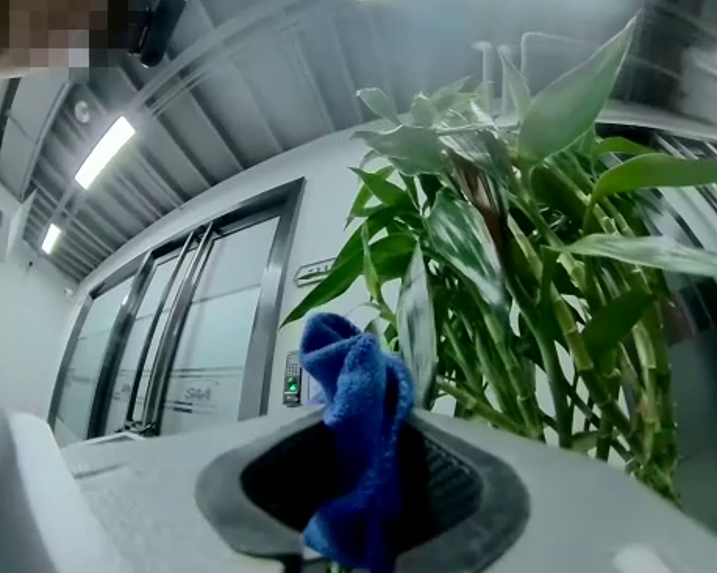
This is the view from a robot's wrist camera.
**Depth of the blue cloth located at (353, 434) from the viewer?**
0.080m

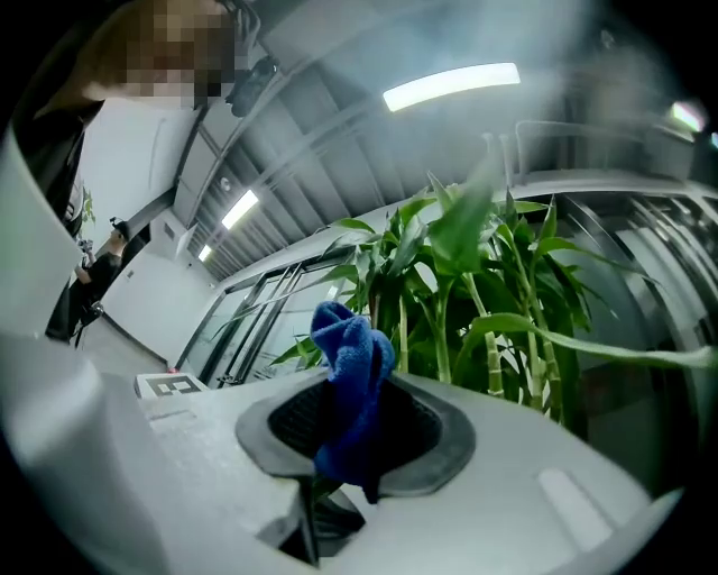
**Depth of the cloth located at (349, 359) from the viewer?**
0.083m

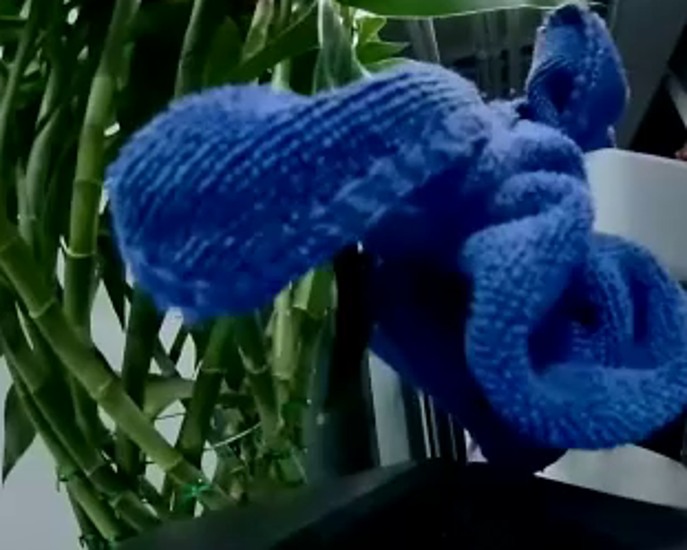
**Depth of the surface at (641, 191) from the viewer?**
0.062m

